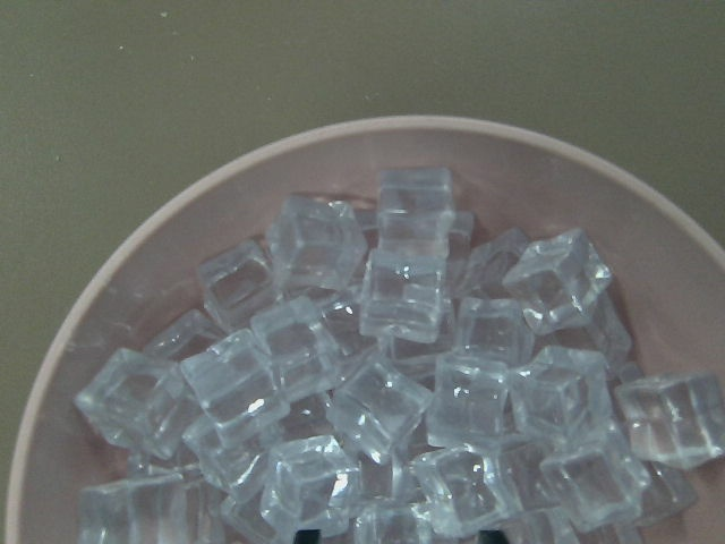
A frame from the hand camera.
| measured depth of the pink bowl at pixel x=171, y=273 | 158 mm |
| camera range to the ice at pixel x=384, y=397 | 165 mm |
| grip width for the ice at pixel x=384, y=397 | 26 mm |
